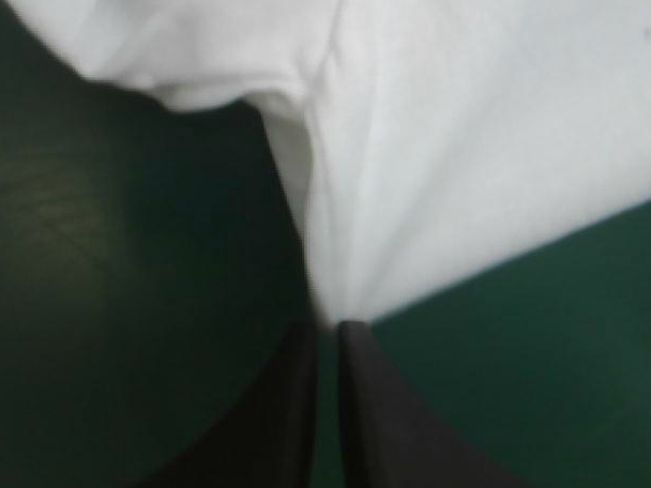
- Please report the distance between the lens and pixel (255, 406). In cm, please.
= 8.3
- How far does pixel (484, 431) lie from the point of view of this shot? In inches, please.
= 6.6
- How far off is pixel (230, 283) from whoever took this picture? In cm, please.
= 14.2
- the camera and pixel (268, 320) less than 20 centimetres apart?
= Yes.
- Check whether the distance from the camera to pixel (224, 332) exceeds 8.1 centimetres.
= Yes.
